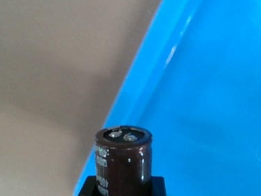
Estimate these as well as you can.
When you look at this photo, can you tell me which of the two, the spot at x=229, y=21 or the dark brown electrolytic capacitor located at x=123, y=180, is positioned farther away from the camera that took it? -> the spot at x=229, y=21
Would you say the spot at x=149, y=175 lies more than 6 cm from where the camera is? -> yes
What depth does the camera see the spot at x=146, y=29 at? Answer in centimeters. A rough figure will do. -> 21 cm
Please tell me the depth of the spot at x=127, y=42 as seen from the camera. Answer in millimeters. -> 214 mm
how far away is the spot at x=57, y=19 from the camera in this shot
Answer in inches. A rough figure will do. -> 8 in
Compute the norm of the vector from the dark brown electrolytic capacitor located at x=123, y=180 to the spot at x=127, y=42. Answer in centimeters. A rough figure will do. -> 12 cm
